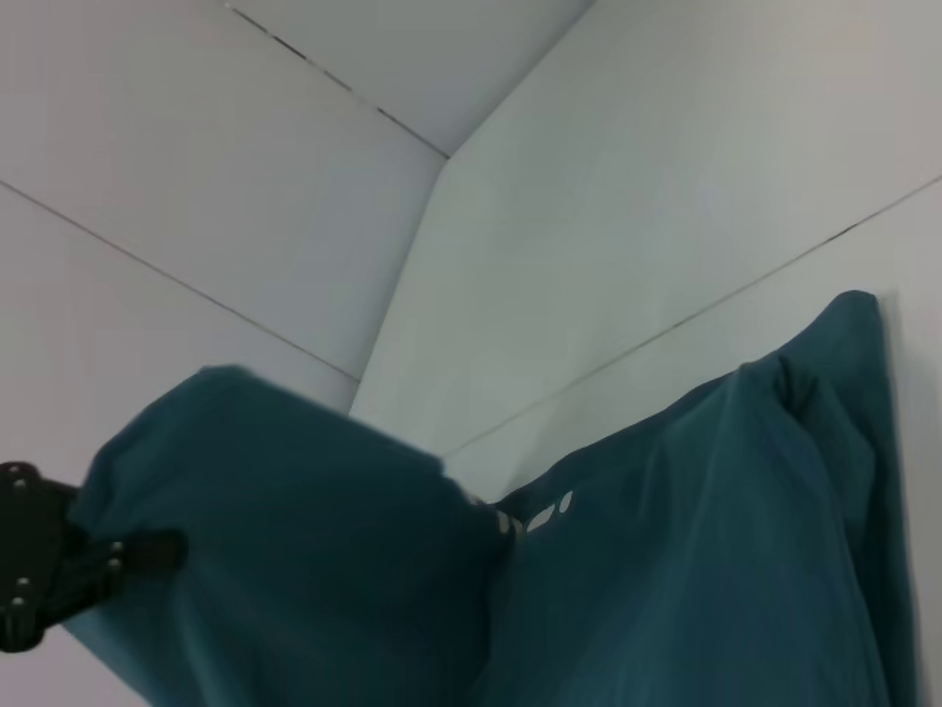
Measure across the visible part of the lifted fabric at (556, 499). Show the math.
Physical span ≈ 35.1 cm
Edge pixels: (75, 499), (901, 499)
Span in pixels = 901 - 75 = 826 px
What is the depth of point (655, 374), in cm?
51.2
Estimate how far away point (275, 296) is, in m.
1.077
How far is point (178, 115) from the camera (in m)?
1.062
